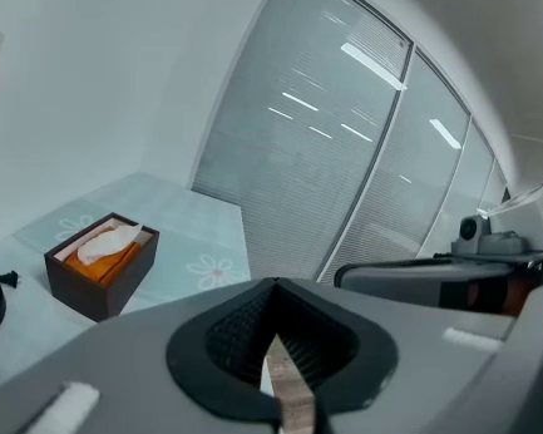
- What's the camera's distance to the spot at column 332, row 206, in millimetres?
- I'd estimate 1211 mm.
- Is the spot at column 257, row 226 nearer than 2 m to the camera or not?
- yes
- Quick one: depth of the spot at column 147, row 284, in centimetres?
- Around 36.8 cm.
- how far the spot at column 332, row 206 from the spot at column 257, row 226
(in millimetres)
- approx 508 mm
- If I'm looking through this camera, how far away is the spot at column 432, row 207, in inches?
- The depth is 56.3 in.
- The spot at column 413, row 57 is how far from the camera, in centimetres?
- Roughly 88.4 cm from the viewpoint.
